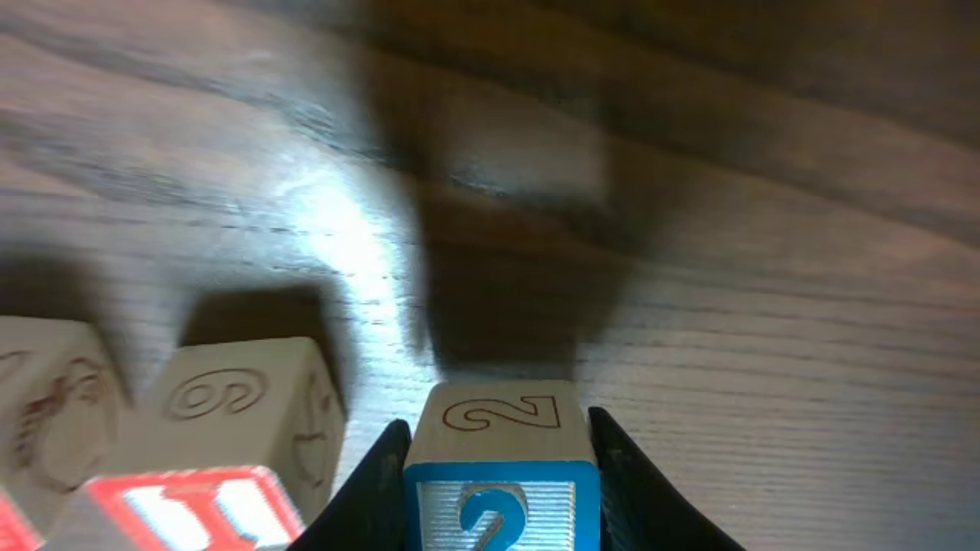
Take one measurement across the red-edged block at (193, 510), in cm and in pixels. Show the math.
True size: about 3.0 cm
Edge pixels: (107, 515), (291, 506)
Size in the image = sqrt((291 - 107)^2 + (515 - 506)^2) = 184 px
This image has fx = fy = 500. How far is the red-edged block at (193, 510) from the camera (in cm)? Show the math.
Distance from the camera = focal length * true size / size in the image = 500 * 3.0 / 184 = 8.2 cm
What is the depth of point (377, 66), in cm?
7.2
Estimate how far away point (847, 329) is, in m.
0.106
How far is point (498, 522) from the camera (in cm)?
7.5
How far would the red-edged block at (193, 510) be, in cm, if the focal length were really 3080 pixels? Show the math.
Distance from the camera = focal length * true size / size in the image = 3080 * 3.0 / 184 = 50.2 cm
